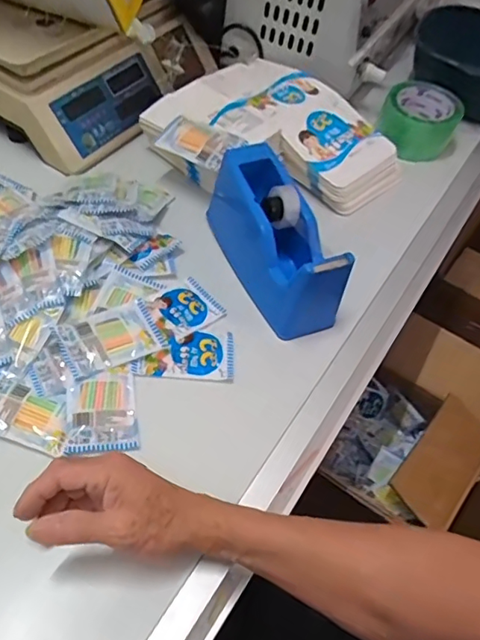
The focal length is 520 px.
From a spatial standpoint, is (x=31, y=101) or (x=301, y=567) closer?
(x=301, y=567)

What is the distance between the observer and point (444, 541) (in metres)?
0.367

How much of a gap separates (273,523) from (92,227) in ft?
1.236

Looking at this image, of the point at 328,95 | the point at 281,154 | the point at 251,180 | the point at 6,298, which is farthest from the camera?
the point at 328,95

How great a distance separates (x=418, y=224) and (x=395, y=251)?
4.5 cm

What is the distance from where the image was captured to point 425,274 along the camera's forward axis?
2.608ft

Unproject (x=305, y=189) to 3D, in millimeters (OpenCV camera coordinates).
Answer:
(81, -165, 731)

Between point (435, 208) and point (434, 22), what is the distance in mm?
422

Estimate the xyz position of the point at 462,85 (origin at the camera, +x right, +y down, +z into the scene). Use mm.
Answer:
(337, -355, 922)

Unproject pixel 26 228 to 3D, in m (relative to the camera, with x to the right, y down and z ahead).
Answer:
(-0.236, -0.099, 0.570)

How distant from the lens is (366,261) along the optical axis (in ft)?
2.548

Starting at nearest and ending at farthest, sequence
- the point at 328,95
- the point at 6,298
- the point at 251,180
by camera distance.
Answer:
the point at 6,298
the point at 251,180
the point at 328,95

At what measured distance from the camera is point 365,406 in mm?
1089

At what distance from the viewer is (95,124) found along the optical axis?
0.716 metres

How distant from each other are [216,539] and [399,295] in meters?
0.512

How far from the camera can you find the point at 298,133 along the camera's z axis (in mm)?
724

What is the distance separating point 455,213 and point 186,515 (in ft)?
2.076

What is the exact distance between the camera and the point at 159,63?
0.782 meters

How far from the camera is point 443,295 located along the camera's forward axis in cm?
131.1

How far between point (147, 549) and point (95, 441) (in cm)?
13.5

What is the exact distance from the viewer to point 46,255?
553 millimetres

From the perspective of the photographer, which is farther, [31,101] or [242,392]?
[31,101]

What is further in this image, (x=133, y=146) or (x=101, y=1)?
(x=133, y=146)
